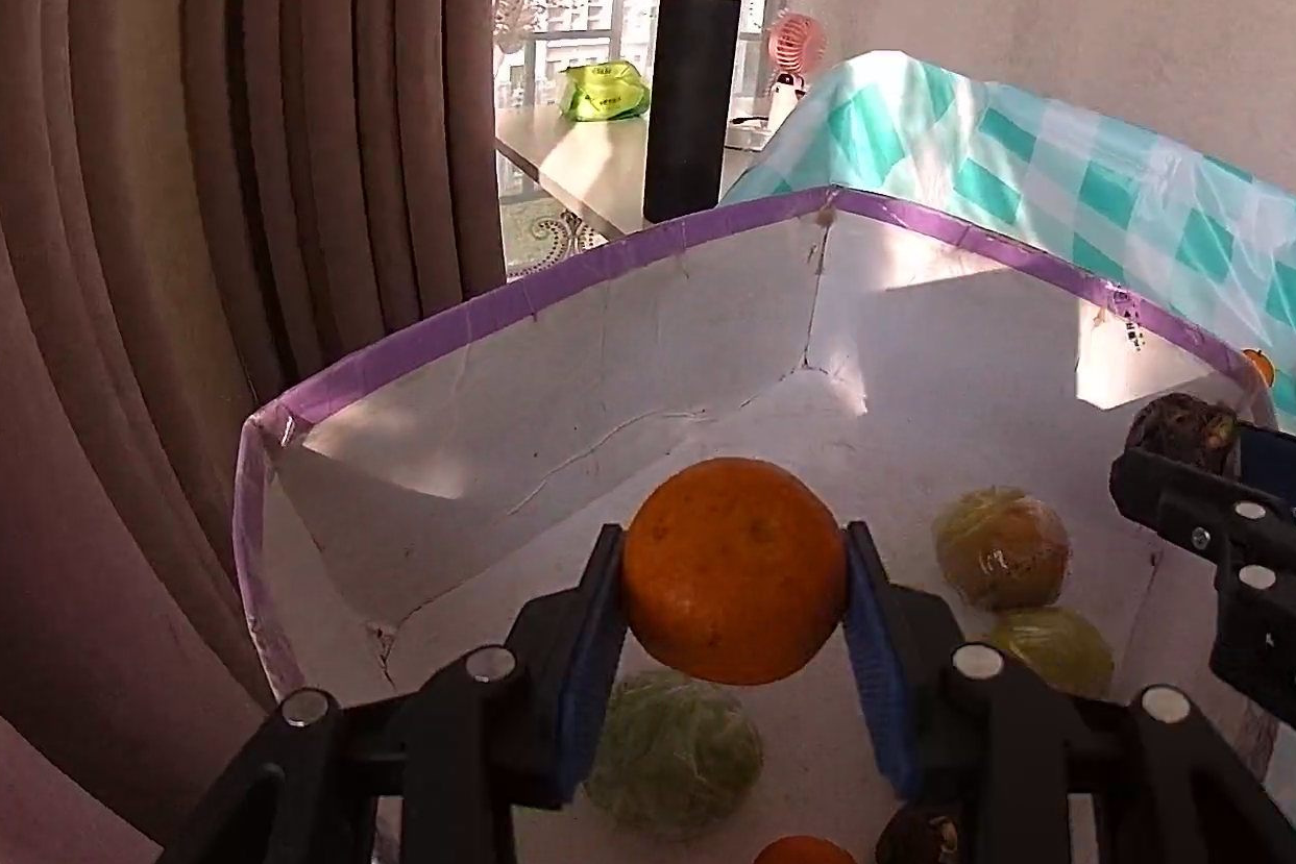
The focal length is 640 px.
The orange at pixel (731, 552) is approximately 3.8 cm in width.
